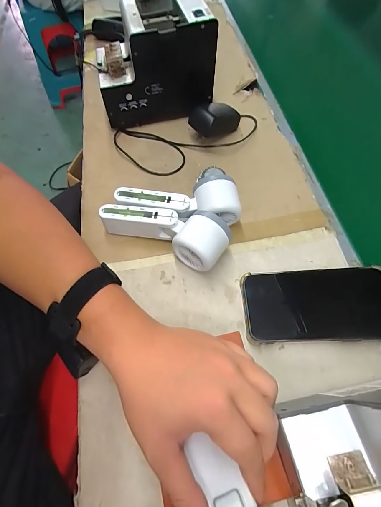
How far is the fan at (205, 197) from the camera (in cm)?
37.9
